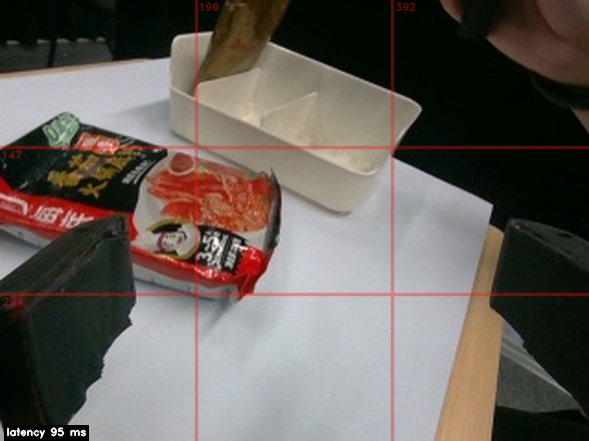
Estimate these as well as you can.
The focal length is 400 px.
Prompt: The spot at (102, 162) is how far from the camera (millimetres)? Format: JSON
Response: {"value_mm": 300}

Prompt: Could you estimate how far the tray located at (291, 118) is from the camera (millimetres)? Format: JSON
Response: {"value_mm": 426}

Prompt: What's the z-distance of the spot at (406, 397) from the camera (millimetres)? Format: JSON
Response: {"value_mm": 239}

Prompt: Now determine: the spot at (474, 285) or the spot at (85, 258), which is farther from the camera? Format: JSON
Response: {"value": "spot at (474, 285)"}

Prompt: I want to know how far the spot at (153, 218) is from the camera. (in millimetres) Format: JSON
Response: {"value_mm": 253}

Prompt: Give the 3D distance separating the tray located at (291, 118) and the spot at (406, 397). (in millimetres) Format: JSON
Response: {"value_mm": 293}

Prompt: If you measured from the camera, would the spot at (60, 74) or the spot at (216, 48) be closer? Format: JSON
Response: {"value": "spot at (216, 48)"}

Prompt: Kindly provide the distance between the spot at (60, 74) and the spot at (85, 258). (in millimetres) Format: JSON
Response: {"value_mm": 475}

